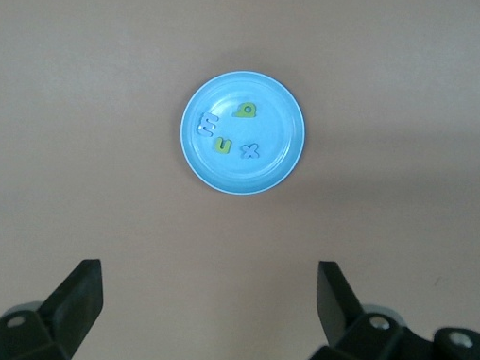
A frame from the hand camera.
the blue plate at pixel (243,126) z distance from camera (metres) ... 0.61
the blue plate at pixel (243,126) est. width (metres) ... 0.20
